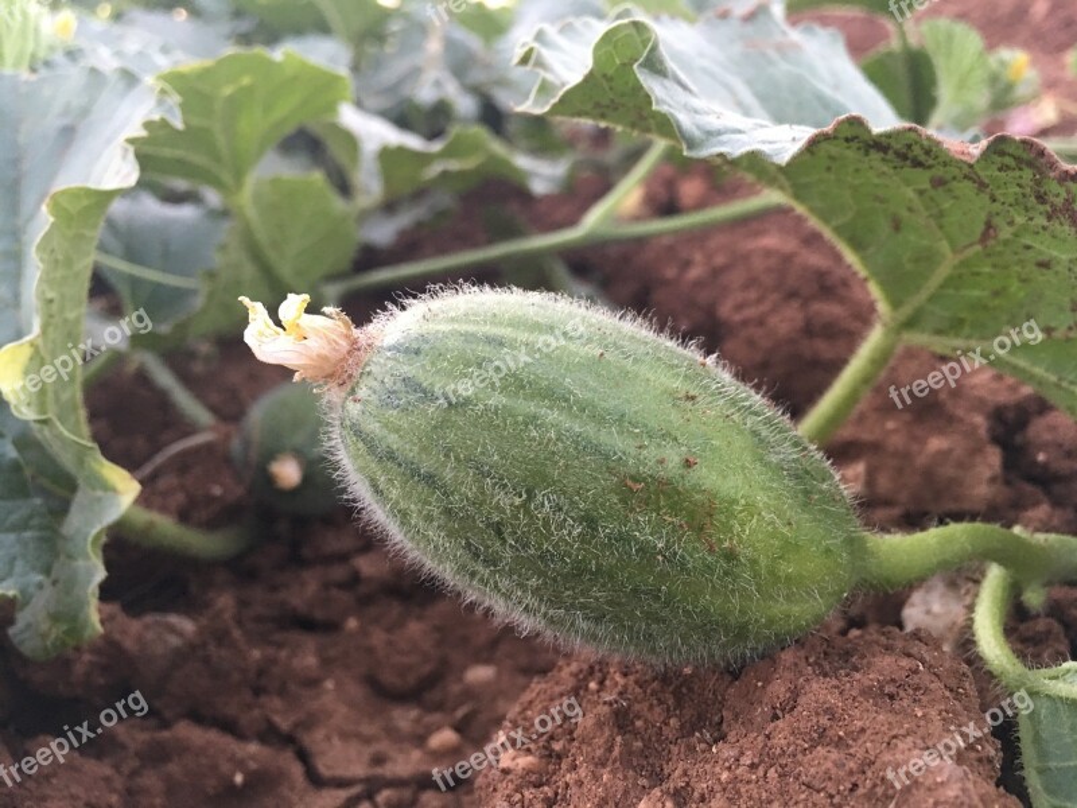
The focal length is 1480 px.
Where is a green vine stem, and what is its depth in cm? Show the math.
Pixel: (566, 237)
Edge pixels: (319, 290), (780, 197)
Apparent span = sqrt((780 - 319)**2 + (290 - 197)**2) = 470 px
True span ~ 9.7 cm
Distance = focal length * true span / apparent span = 1480 * 9.7 / 470 = 30.5 cm
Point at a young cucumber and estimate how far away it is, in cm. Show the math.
Pixel: (591, 478)
Edge pixels: (252, 317), (850, 586)
Apparent span = sqrt((850 - 252)**2 + (586 - 317)**2) = 656 px
True span ~ 8.2 cm
Distance = focal length * true span / apparent span = 1480 * 8.2 / 656 = 18.5 cm
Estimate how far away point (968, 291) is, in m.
0.214
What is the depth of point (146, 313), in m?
0.281
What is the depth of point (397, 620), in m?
0.249
